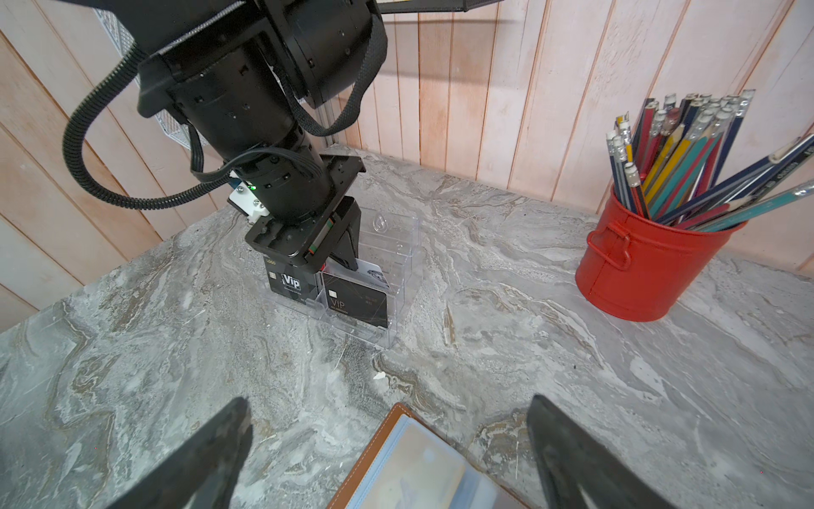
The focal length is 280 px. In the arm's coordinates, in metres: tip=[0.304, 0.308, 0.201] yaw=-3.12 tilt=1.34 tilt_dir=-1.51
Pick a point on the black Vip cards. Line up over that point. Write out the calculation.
Black Vip cards: pixel (355, 303)
Spot straight below the gripper: below the picture
Error right in the picture ≈ -0.056 m
Error up in the picture ≈ 0.180 m
Picture right, in the arm's axes = (cos(yaw), sin(yaw)) = (cos(-3.12), sin(-3.12)) = (-1.000, -0.022)
Picture up, in the arm's axes = (-sin(yaw), cos(yaw)) = (0.022, -1.000)
Move = error right × picture right + error up × picture up = -0.056 × (-1.000, -0.022) + 0.180 × (0.022, -1.000) = (0.060, -0.179) m
Target = tip + move = (0.304, 0.308) + (0.060, -0.179) = (0.364, 0.129) m
Distance to move = √(0.060² + (-0.179)²) = 0.189 m
Lined up already (within 0.02 m)? 0.189 ≥ 0.02, so no
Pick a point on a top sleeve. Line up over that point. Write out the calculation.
Top sleeve: pixel (422, 472)
Spot straight below the gripper: below the picture
Error right in the picture ≈ 0.008 m
Error up in the picture ≈ 0.028 m
Picture right, in the arm's axes = (cos(yaw), sin(yaw)) = (cos(-3.12), sin(-3.12)) = (-1.000, -0.022)
Picture up, in the arm's axes = (-sin(yaw), cos(yaw)) = (0.022, -1.000)
Move = error right × picture right + error up × picture up = 0.008 × (-1.000, -0.022) + 0.028 × (0.022, -1.000) = (-0.007, -0.028) m
Target = tip + move = (0.304, 0.308) + (-0.007, -0.028) = (0.297, 0.280) m
Distance to move = √((-0.007)² + (-0.028)²) = 0.029 m
Lined up already (within 0.02 m)? 0.029 ≥ 0.02, so no
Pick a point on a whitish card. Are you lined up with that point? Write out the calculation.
Whitish card: pixel (372, 270)
Spot straight below the gripper: below the picture
Error right in the picture ≈ -0.027 m
Error up in the picture ≈ 0.178 m
Picture right, in the arm's axes = (cos(yaw), sin(yaw)) = (cos(-3.12), sin(-3.12)) = (-1.000, -0.022)
Picture up, in the arm's axes = (-sin(yaw), cos(yaw)) = (0.022, -1.000)
Move = error right × picture right + error up × picture up = -0.027 × (-1.000, -0.022) + 0.178 × (0.022, -1.000) = (0.031, -0.177) m
Target = tip + move = (0.304, 0.308) + (0.031, -0.177) = (0.335, 0.131) m
Distance to move = √(0.031² + (-0.177)²) = 0.180 m
Lined up (within 0.02 m)? 0.180 ≥ 0.02, so no
